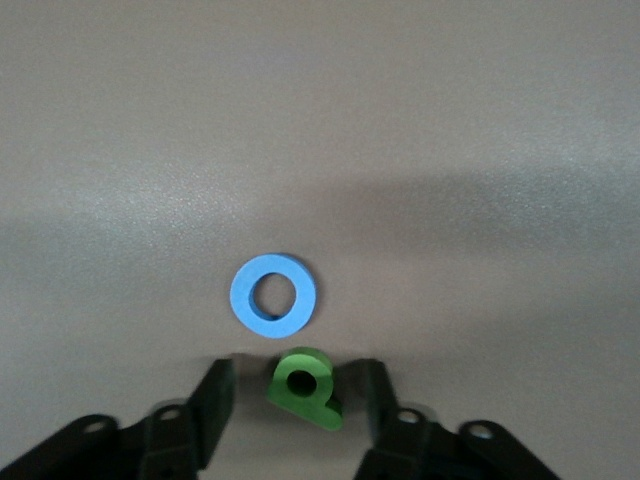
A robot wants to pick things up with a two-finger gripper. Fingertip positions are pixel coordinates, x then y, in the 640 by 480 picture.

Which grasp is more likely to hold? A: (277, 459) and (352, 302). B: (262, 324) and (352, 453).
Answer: A

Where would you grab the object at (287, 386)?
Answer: [[291, 434], [335, 330]]

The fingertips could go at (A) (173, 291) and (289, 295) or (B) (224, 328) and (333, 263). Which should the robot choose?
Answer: B

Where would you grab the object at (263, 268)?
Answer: [[235, 354], [317, 227]]

